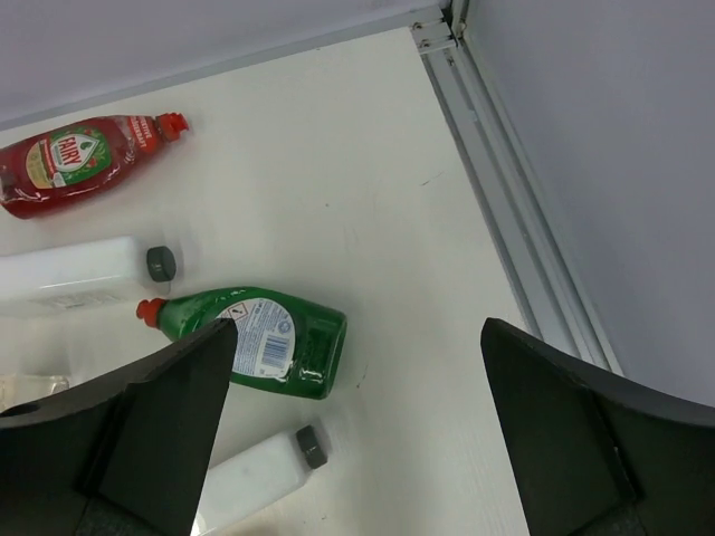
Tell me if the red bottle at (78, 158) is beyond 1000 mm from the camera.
No
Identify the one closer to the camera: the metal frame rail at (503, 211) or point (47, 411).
point (47, 411)
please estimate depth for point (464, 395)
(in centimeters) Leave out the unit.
42.4
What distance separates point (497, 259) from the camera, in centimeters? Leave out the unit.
46.1
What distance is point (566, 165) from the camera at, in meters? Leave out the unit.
0.458
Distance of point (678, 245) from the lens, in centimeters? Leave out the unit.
34.2
